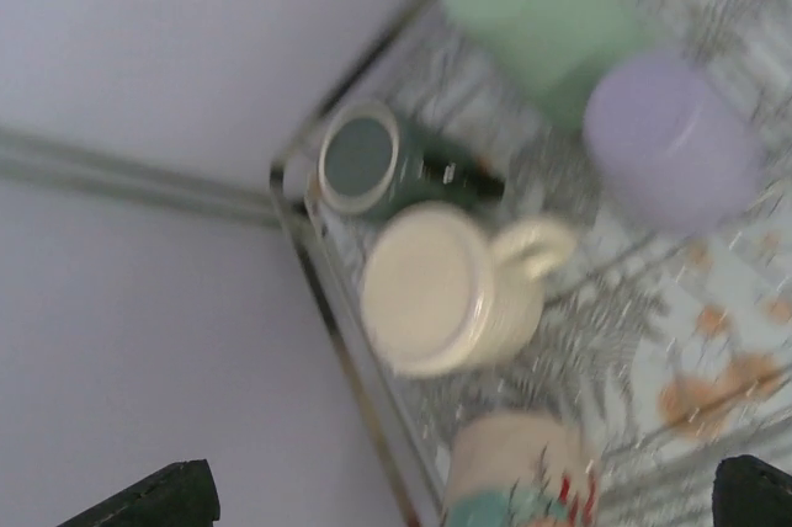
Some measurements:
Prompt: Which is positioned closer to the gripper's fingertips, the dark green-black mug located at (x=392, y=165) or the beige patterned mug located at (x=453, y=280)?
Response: beige patterned mug

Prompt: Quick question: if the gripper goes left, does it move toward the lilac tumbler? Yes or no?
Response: no

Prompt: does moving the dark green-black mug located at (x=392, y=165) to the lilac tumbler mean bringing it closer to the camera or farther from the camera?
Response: closer

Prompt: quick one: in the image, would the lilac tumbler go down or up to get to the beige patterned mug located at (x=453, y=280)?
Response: down

